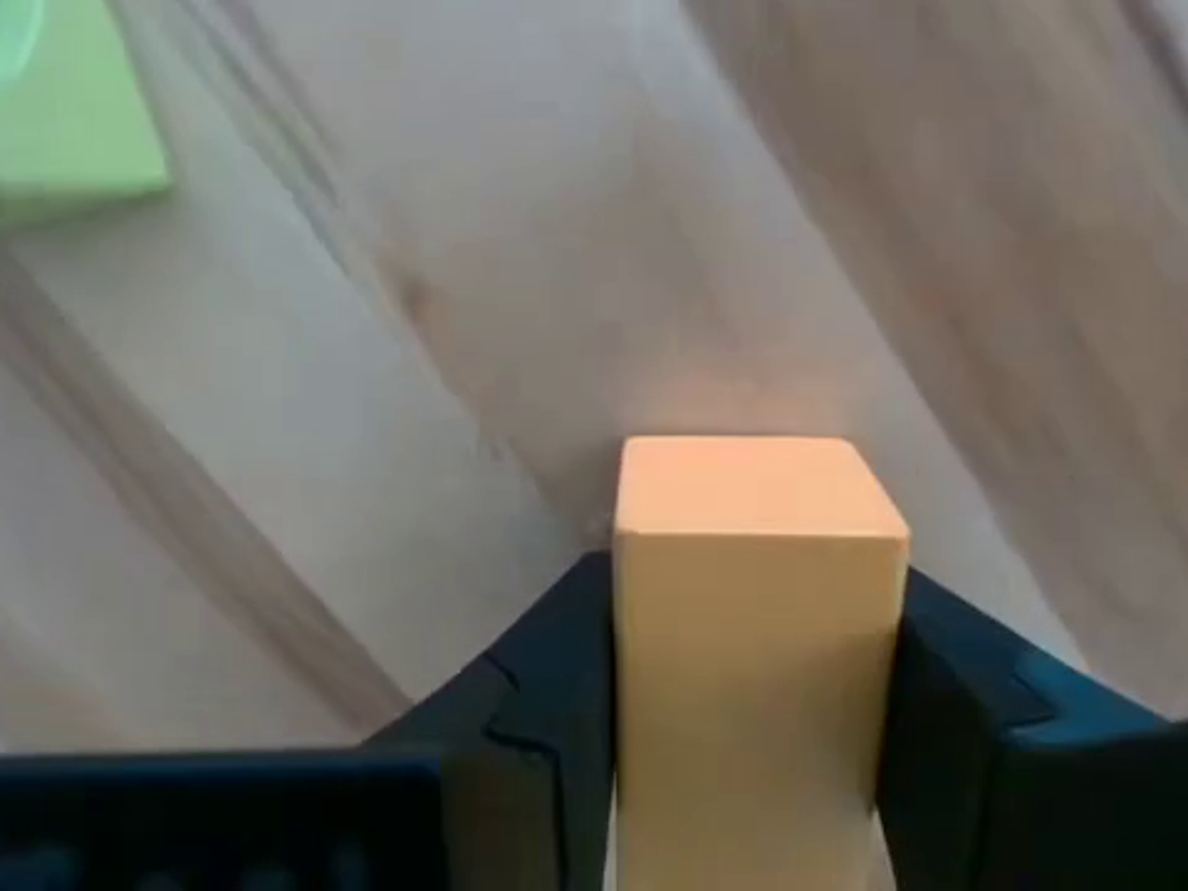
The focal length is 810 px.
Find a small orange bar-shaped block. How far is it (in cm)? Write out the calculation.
Pixel: (763, 530)
Endpoints: (617, 664), (889, 664)
Apparent span = 889 − 617 = 272 px
True span ≈ 2.8 cm
Depth = focal length × true span ÷ apparent span = 810 × 2.8 ÷ 272 = 8.3 cm
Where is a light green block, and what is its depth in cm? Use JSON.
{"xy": [3, 137], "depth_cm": 7.5}
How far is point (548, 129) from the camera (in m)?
0.10
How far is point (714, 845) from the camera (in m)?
0.09
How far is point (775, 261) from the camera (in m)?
0.10
